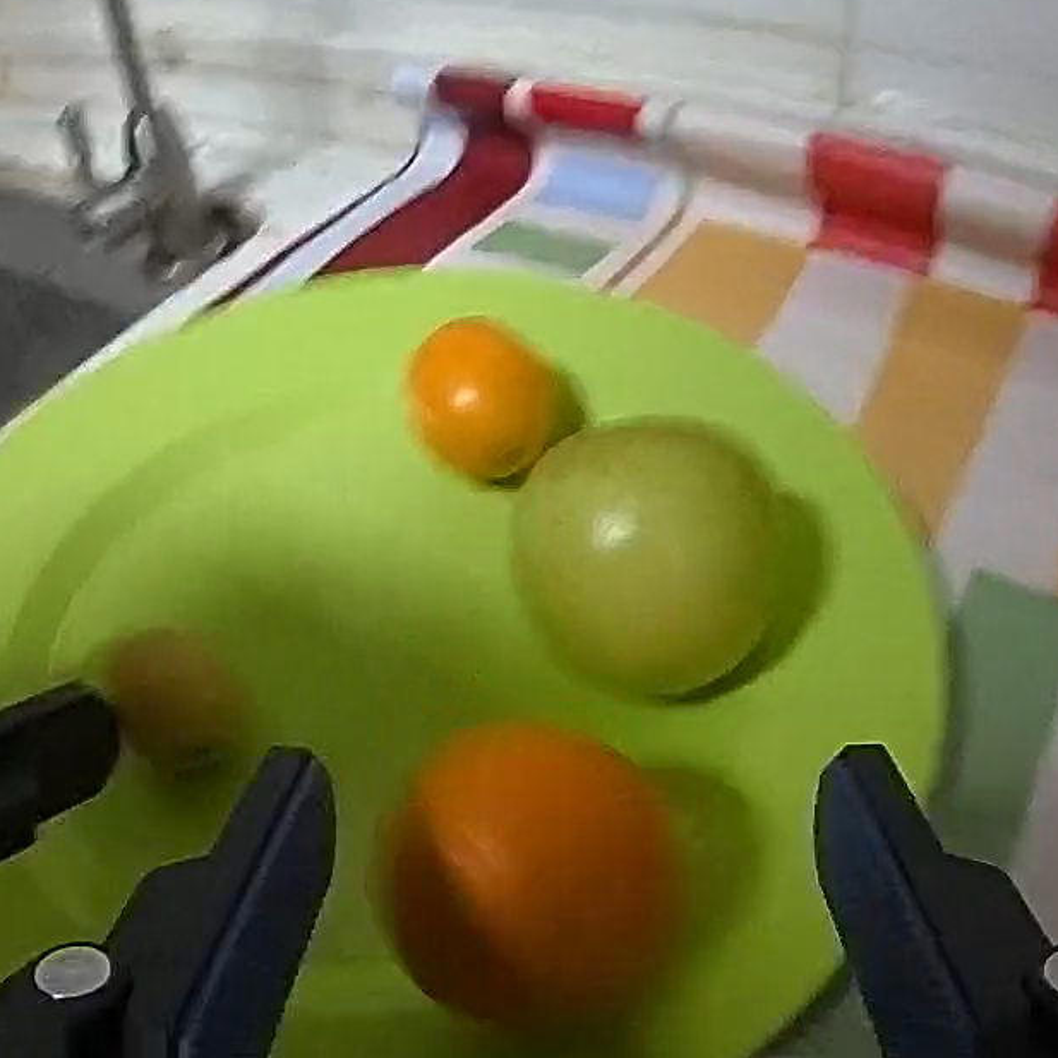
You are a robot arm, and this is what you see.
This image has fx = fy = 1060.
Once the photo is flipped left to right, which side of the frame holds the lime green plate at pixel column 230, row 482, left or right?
right
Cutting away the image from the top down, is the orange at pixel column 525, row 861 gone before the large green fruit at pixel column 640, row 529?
no
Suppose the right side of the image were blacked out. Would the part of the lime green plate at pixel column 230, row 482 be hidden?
no
